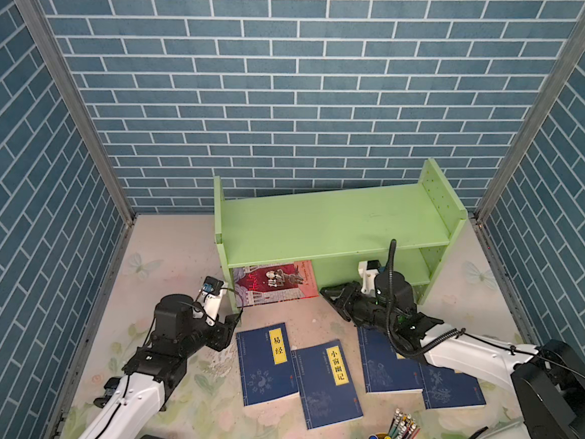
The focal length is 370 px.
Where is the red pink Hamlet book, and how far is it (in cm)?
(263, 284), 90.8 cm
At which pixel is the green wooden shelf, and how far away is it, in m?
(333, 229), 0.837 m
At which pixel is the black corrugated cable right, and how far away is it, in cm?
(417, 350), 65.8 cm
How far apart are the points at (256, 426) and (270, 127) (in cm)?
76.4
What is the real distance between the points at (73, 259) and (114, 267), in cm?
20.9
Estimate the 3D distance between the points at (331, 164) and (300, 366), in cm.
59.6
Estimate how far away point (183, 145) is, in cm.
108.4
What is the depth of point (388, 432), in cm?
69.2
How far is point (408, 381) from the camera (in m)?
0.868
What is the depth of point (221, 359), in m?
0.926
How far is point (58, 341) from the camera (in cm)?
90.9
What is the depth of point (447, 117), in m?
1.015
